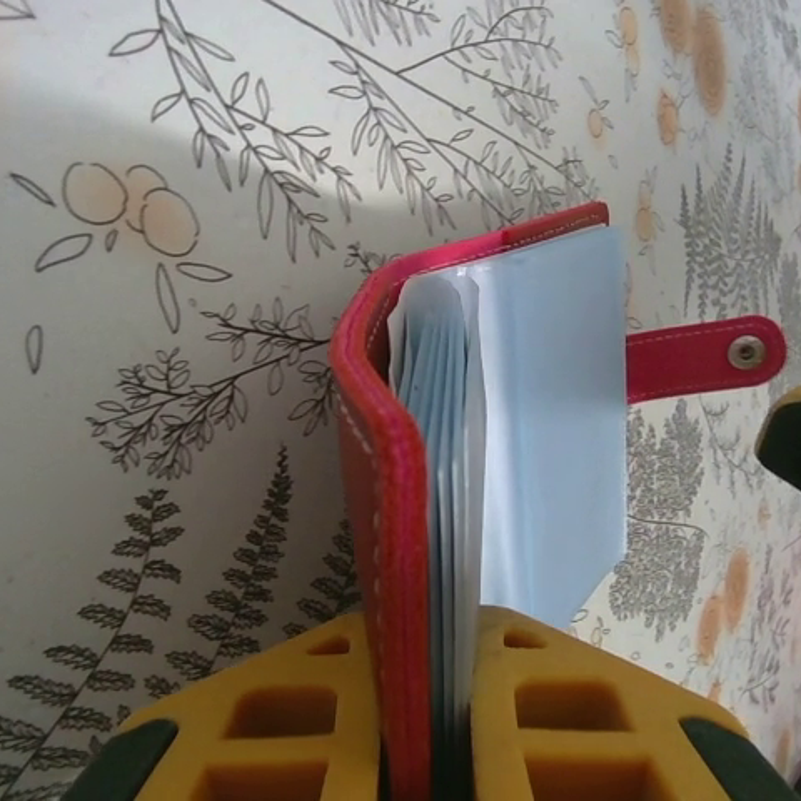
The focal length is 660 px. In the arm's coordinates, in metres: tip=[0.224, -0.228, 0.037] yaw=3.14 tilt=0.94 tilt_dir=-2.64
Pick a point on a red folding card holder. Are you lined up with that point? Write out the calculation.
Red folding card holder: pixel (730, 354)
Where the gripper would land, going straight down: (293, 601)
Offset right in the picture ≈ 0.132 m
Offset up in the picture ≈ 0.043 m
Picture right, in the arm's axes = (cos(yaw), sin(yaw)) = (cos(3.14), sin(3.14)) = (-1.000, 0.002)
Picture up, in the arm's axes = (-sin(yaw), cos(yaw)) = (-0.002, -1.000)
Move = offset right × picture right + offset up × picture up = 0.132 × (-1.000, 0.002) + 0.043 × (-0.002, -1.000) = (-0.132, -0.043) m
New position = tip + move = (0.224, -0.228) + (-0.132, -0.043) = (0.092, -0.271) m
Distance to move = √((-0.132)² + (-0.043)²) = 0.139 m
Lined up (within 0.02 m)? 0.139 ≥ 0.02, so no
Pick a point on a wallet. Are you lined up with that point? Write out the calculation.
Wallet: pixel (566, 384)
Where the gripper would land, going straight down: (293, 601)
Offset right in the picture ≈ 0.063 m
Offset up in the picture ≈ 0.036 m
Picture right, in the arm's axes = (cos(yaw), sin(yaw)) = (cos(3.14), sin(3.14)) = (-1.000, 0.002)
Picture up, in the arm's axes = (-sin(yaw), cos(yaw)) = (-0.002, -1.000)
Move = offset right × picture right + offset up × picture up = 0.063 × (-1.000, 0.002) + 0.036 × (-0.002, -1.000) = (-0.063, -0.036) m
New position = tip + move = (0.224, -0.228) + (-0.063, -0.036) = (0.161, -0.264) m
Distance to move = √((-0.063)² + (-0.036)²) = 0.073 m
Lined up (within 0.02 m)? 0.073 ≥ 0.02, so no
